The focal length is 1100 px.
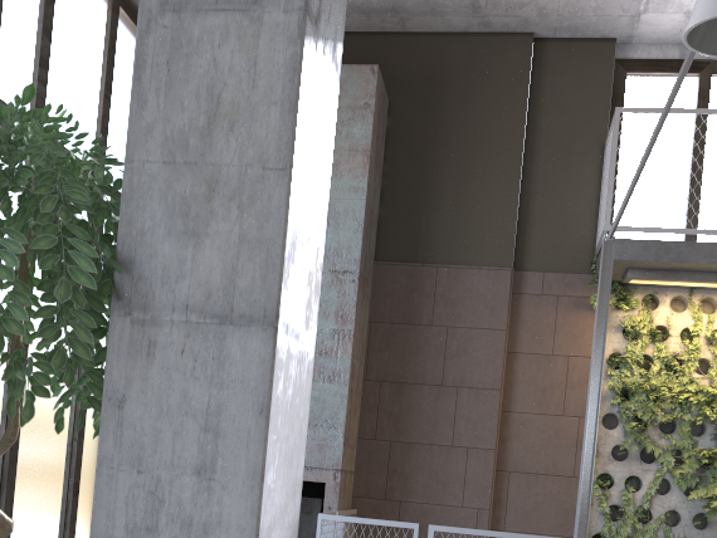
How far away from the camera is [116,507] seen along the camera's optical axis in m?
2.49

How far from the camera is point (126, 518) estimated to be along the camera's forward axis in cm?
248

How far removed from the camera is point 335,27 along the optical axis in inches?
119

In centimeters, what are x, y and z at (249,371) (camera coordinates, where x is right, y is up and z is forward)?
(-25, -23, 251)

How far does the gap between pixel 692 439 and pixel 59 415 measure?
7237mm

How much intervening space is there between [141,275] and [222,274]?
195 mm

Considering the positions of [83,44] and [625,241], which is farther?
[625,241]

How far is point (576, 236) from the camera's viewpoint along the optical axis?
31.6ft

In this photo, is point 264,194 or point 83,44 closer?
point 264,194

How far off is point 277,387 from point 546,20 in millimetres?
7648

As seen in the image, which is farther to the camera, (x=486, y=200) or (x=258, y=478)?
(x=486, y=200)

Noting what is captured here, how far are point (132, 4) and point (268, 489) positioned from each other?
5744mm

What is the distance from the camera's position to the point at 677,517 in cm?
937

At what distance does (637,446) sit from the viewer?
9.25 meters

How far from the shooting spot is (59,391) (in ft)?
10.3

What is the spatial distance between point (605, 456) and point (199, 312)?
737 centimetres

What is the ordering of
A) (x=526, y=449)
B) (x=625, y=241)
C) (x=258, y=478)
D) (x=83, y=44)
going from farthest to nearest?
(x=526, y=449), (x=625, y=241), (x=83, y=44), (x=258, y=478)

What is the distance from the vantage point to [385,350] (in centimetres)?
951

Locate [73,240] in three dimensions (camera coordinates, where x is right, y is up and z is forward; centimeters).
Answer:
(-66, 7, 255)

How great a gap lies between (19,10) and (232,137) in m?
3.92

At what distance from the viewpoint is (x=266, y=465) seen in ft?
8.11

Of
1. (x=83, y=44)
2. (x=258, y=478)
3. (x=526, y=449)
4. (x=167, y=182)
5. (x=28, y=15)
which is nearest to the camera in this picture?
(x=258, y=478)

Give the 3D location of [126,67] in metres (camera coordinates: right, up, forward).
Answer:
(-1.58, 1.35, 7.72)
